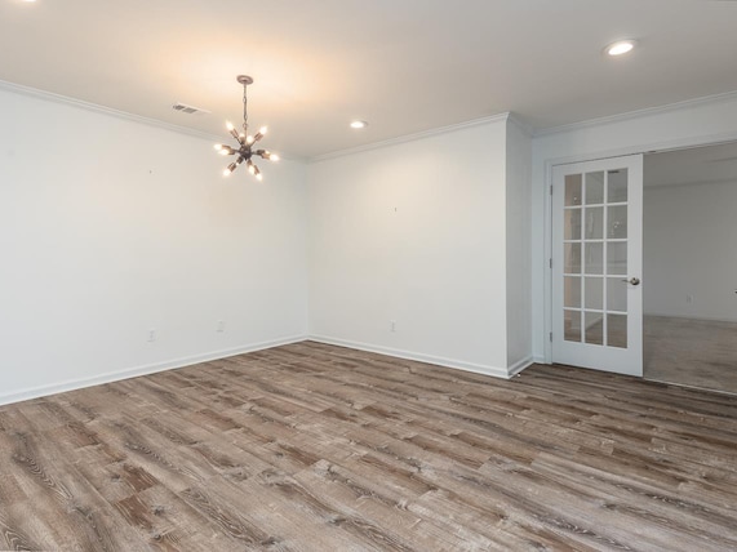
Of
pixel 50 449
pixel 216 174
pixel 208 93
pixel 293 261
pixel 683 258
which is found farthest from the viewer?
pixel 683 258

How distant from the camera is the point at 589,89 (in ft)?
11.4

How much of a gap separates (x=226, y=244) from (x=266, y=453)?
305cm

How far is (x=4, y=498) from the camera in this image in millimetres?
2058

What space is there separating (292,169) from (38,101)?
2873 mm

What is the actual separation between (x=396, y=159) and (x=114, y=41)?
9.94ft

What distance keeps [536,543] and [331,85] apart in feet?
11.0

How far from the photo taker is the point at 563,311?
4.58m

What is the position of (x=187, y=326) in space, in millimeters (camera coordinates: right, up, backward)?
(-2055, -579, -4646)

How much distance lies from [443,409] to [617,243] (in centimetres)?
259

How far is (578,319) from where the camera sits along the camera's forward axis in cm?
449

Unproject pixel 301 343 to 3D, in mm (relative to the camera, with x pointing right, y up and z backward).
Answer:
(-952, -960, -5800)

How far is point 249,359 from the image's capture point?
492 cm

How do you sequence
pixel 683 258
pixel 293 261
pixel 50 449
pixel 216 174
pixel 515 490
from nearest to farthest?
pixel 515 490 → pixel 50 449 → pixel 216 174 → pixel 293 261 → pixel 683 258

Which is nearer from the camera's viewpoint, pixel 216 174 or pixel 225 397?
pixel 225 397

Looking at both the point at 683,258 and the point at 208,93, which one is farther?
the point at 683,258

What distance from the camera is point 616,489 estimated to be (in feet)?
7.13

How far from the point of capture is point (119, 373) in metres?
4.08

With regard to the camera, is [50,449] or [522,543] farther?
[50,449]

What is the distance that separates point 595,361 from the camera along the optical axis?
4410mm

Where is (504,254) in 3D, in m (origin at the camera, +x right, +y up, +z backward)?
(1.37, 0.22, -4.14)

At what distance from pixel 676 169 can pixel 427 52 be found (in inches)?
221

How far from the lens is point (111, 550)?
171 centimetres
